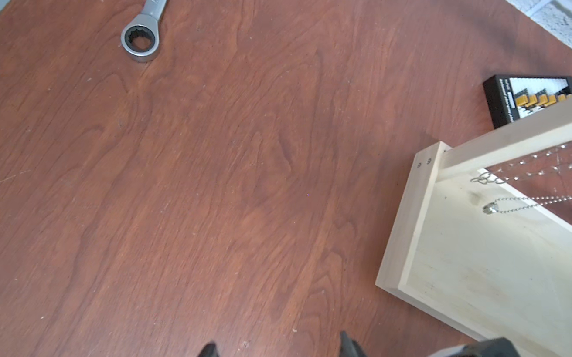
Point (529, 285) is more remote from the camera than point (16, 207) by 11 cm.
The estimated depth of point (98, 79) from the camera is 27 cm.
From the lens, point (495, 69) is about 41 cm away.
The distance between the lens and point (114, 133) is 26 cm.
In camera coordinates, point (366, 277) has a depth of 29 cm.
